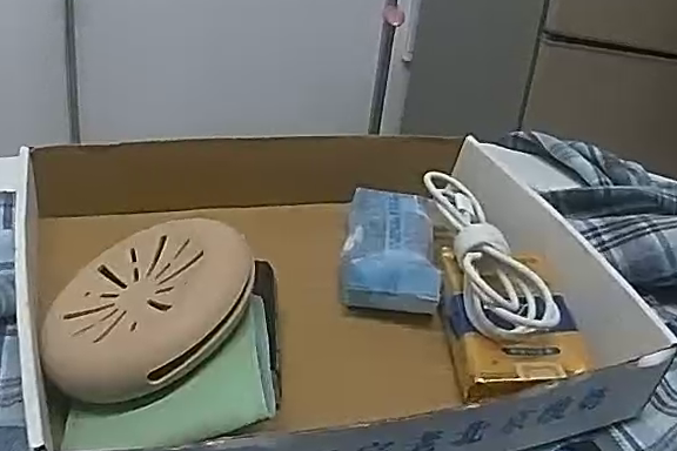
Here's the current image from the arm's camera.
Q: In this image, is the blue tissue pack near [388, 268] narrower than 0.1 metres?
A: yes
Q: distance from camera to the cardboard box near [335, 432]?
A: 20.4 centimetres
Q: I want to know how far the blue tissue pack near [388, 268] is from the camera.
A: 30.6 centimetres
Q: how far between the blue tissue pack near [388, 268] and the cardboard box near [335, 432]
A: 11.6 centimetres
